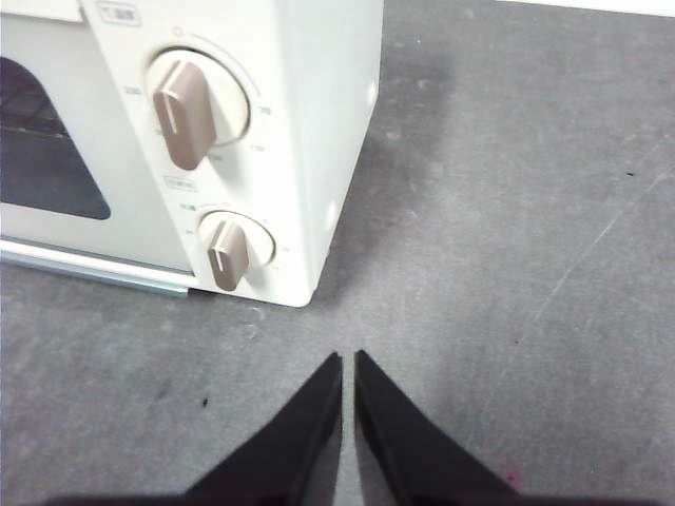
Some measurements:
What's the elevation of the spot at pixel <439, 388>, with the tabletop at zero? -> 0 millimetres
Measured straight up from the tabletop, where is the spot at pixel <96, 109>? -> 141 millimetres
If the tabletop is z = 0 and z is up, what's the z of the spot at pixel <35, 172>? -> 98 millimetres
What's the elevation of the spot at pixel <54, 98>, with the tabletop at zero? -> 143 millimetres
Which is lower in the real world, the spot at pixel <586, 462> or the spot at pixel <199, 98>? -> The spot at pixel <586, 462>
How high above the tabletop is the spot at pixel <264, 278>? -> 51 millimetres
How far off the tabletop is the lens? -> 247 millimetres
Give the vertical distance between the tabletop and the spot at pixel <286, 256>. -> 72 millimetres
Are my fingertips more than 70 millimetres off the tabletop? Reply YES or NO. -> YES
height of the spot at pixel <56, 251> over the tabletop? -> 36 millimetres
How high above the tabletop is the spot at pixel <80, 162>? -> 110 millimetres
